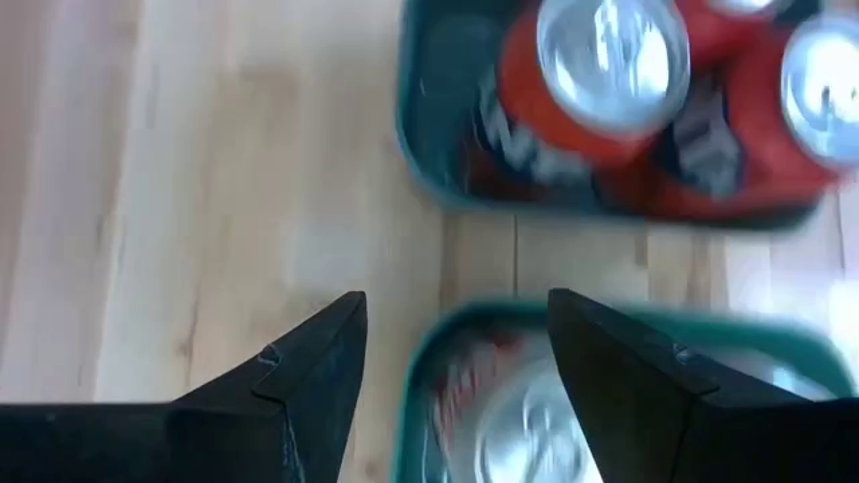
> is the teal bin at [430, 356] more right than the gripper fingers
No
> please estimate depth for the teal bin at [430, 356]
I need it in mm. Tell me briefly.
In this image, the depth of the teal bin at [430, 356] is roughly 176 mm.
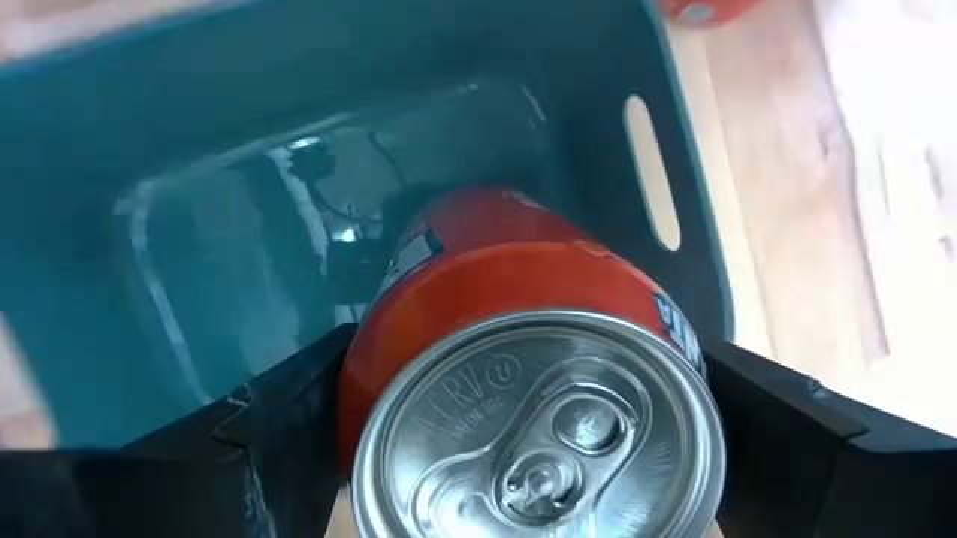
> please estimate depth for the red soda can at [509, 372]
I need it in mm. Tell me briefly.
In this image, the depth of the red soda can at [509, 372] is roughly 64 mm.
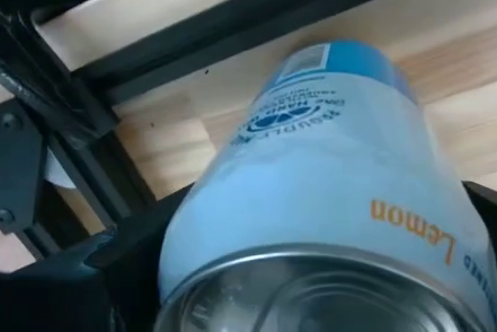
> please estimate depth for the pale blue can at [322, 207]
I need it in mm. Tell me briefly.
In this image, the depth of the pale blue can at [322, 207] is roughly 54 mm.
